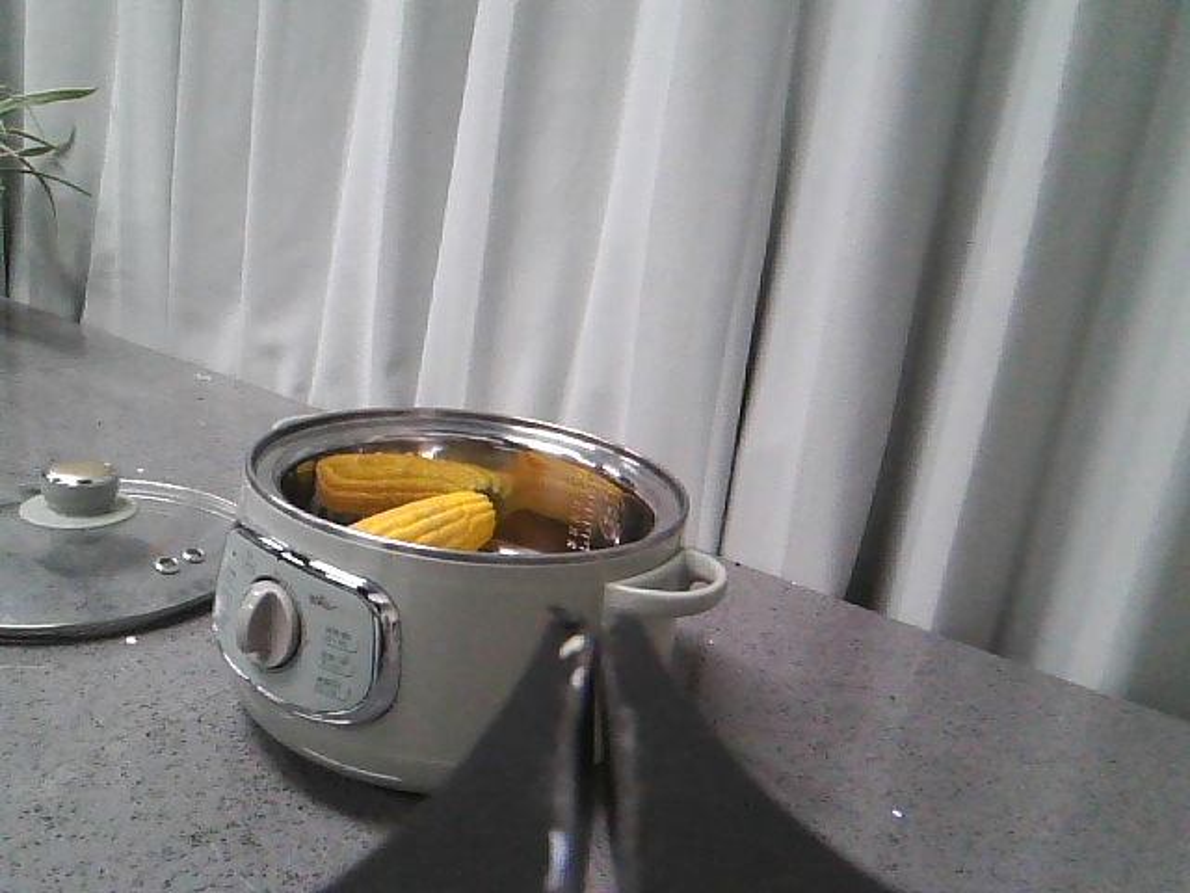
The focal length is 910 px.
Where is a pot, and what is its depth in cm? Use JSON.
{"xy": [374, 650], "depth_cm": 40.0}
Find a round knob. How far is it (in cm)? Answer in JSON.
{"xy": [266, 618], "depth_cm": 42.5}
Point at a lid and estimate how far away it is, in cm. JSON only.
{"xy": [105, 557], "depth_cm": 62.2}
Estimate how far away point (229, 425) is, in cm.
92.8
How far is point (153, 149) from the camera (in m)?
1.189
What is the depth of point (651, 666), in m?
0.092
